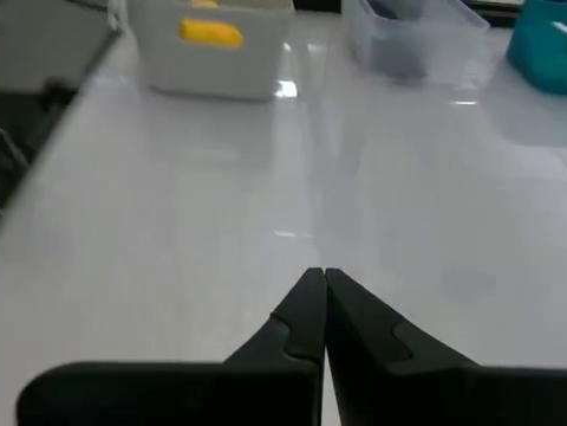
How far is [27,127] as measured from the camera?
0.313m

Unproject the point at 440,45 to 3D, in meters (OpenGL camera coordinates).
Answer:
(0.166, 0.177, -0.402)

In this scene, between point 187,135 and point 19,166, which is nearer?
point 19,166

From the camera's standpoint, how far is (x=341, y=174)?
307 mm

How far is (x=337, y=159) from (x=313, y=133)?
0.041 m

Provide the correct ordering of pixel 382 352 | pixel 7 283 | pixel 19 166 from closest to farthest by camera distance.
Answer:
pixel 382 352 → pixel 7 283 → pixel 19 166

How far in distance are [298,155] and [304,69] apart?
0.167m

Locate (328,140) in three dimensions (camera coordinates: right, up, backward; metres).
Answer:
(0.041, 0.065, -0.341)

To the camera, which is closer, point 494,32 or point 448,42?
point 448,42

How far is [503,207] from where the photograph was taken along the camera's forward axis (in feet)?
0.968

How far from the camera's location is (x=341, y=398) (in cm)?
8.2

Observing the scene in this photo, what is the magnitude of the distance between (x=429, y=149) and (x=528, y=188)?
0.285 feet

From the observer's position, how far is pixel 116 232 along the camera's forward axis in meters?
0.245

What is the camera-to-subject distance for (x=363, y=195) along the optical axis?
0.956ft

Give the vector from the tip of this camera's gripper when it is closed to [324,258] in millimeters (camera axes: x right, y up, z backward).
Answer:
(14, -10, -136)

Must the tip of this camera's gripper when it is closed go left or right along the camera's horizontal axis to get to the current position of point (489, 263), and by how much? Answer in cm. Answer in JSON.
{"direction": "right", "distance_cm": 12.6}

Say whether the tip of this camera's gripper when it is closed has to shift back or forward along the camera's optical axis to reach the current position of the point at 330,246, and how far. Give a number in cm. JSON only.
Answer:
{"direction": "forward", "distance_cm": 14.4}

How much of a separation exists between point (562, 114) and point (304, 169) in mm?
324

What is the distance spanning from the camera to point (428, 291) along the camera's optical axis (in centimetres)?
23.2

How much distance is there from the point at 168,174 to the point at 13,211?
101mm

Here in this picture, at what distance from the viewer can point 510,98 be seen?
1.422 ft

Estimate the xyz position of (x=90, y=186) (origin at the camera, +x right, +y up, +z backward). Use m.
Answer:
(-0.137, 0.019, -0.272)

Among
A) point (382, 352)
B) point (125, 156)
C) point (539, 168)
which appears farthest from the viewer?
point (539, 168)

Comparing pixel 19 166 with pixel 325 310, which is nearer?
pixel 325 310

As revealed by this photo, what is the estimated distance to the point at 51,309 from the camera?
0.670ft

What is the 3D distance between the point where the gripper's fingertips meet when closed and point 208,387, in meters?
0.077

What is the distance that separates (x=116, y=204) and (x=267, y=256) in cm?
11.1
